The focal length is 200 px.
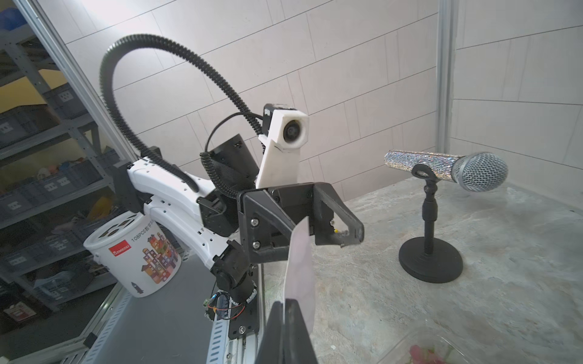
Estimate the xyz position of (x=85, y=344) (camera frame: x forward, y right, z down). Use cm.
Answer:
(57.6, -55.9, 39.8)

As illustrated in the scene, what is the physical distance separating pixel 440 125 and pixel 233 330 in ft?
2.832

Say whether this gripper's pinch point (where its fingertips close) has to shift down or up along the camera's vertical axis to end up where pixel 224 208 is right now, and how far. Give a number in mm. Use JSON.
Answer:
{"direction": "up", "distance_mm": 29}

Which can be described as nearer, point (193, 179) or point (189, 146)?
point (193, 179)

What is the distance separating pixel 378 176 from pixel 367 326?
53.7 cm

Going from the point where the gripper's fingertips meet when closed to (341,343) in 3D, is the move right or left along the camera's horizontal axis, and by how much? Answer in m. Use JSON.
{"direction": "right", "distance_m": 0.111}

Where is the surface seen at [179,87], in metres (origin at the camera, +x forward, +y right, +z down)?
(0.617, -0.311, -0.300)

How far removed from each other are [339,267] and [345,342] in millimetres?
165

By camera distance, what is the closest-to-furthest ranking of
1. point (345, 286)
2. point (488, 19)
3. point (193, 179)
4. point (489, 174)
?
point (489, 174) → point (193, 179) → point (345, 286) → point (488, 19)

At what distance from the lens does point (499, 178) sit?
0.259 m

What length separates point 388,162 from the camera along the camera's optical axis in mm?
460

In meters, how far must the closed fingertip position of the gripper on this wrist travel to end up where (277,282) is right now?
0.491

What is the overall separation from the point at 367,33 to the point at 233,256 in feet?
2.265

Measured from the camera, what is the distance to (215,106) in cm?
64.7

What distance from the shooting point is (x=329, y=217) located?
202mm

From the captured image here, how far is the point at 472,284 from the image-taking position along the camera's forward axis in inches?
15.31

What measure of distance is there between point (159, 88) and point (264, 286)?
0.625 m

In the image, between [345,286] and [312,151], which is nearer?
[345,286]

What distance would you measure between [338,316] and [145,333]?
520mm

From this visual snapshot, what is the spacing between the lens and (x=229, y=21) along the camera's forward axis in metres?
0.567

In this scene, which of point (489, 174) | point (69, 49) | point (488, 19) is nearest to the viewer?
point (489, 174)

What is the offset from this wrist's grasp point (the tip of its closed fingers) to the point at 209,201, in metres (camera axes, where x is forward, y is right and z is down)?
(0.225, -0.115, -0.038)

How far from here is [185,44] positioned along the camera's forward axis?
578 mm

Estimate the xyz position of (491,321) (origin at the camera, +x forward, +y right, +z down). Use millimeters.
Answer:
(337, 347, 197)

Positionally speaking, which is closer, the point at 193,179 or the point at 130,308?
the point at 193,179

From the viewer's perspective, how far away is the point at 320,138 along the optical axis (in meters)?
0.713

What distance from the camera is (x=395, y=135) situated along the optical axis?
726mm
